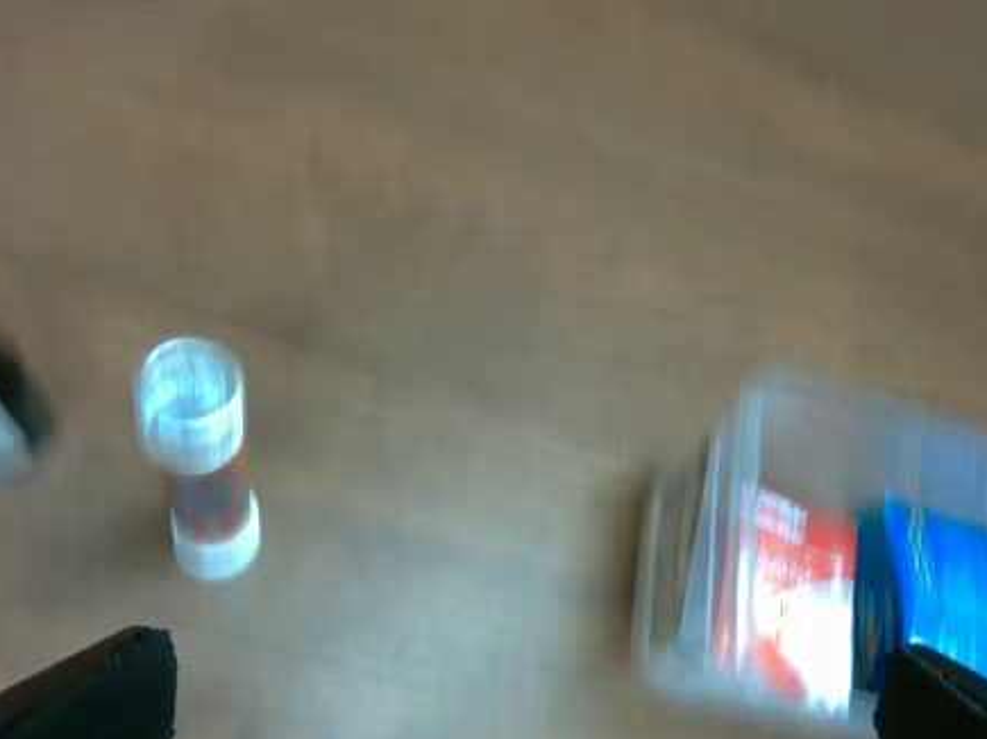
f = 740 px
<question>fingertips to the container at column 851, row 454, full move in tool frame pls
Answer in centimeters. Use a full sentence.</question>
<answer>In the end effector's own frame, reaching the container at column 851, row 454 takes a move of 15.7 centimeters right, 10.3 centimeters down and 23.9 centimeters forward.</answer>
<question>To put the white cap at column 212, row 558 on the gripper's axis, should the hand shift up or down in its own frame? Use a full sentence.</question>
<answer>For pointing at the white cap at column 212, row 558, the required vertical shift in the tool frame is down.</answer>
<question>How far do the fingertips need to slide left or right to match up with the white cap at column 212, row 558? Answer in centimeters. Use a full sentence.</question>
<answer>Laterally, the white cap at column 212, row 558 lies away from the gripper tips by 12.5 centimeters left.</answer>
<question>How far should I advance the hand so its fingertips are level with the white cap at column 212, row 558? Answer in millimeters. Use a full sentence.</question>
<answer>The approach depth from the fingertips to the white cap at column 212, row 558 is about 166 millimeters.</answer>
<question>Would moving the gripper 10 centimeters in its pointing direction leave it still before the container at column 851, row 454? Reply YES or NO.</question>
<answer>YES</answer>
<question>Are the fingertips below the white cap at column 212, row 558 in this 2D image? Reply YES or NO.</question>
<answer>YES.</answer>
